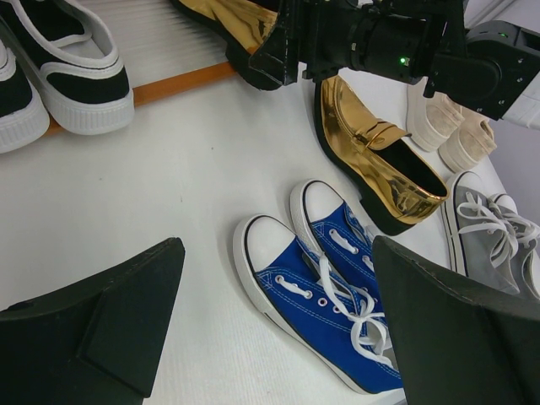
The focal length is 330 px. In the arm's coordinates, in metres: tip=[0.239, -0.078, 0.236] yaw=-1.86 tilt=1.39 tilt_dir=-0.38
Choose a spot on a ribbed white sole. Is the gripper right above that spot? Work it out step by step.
Ribbed white sole: at (21, 126)
Spot straight below the gripper: (177, 318)
Offset right in the image ~ -0.154 m
Offset up in the image ~ 0.119 m
Image right, in the arm's axes = (cos(yaw), sin(yaw)) = (cos(-1.86), sin(-1.86)) = (-0.285, -0.958)
Image up, in the arm's axes = (-sin(yaw), cos(yaw)) = (0.958, -0.285)
Move = offset right * image right + offset up * image up = -0.154 * (-0.285, -0.958) + 0.119 * (0.958, -0.285) = (0.158, 0.114) m
New position = tip + move = (0.239, -0.078) + (0.158, 0.114) = (0.397, 0.036) m
Distance to move = sqrt(0.158**2 + 0.114**2) = 0.195 m
Lined up (within 0.02 m)? 0.195 >= 0.02, so no
